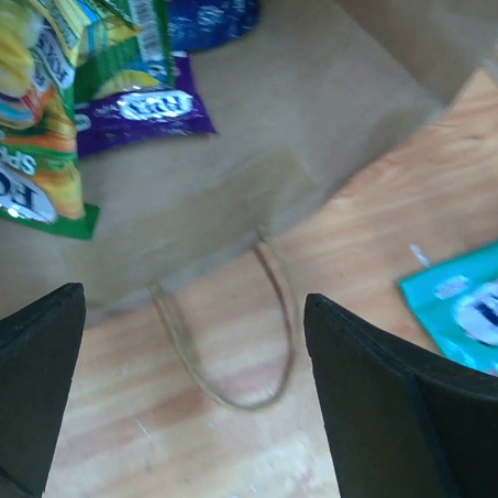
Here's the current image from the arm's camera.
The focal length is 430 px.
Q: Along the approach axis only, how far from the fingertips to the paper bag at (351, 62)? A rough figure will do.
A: 17 centimeters
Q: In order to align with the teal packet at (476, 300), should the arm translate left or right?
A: Right
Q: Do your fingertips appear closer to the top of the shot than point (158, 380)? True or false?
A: True
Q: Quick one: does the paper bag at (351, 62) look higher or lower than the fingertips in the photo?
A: Higher
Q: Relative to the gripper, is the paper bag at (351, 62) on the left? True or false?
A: False
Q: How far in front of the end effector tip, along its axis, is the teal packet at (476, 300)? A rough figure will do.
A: 7 centimeters
